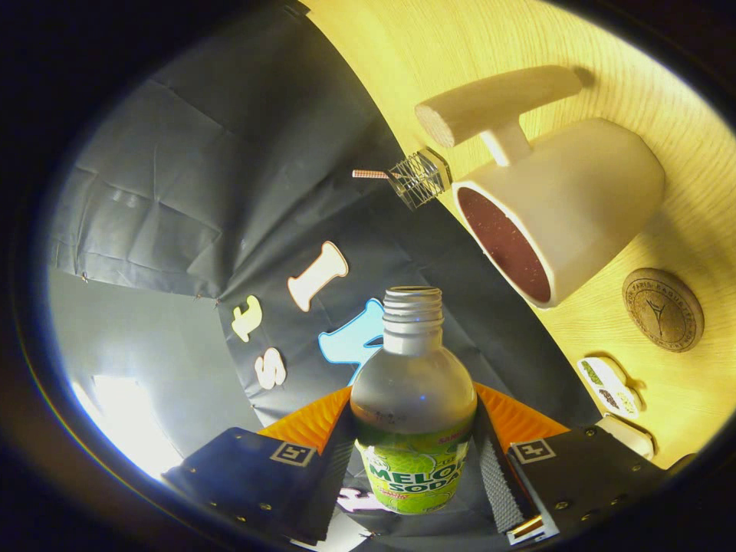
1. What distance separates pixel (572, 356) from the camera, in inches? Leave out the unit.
11.7
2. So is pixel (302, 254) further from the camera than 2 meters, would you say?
No.
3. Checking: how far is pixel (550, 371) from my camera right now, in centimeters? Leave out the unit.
42.1
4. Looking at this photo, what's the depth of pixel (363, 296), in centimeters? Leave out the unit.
74.5
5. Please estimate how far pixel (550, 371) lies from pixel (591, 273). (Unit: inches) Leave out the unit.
21.6
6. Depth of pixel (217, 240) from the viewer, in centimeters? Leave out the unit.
93.9
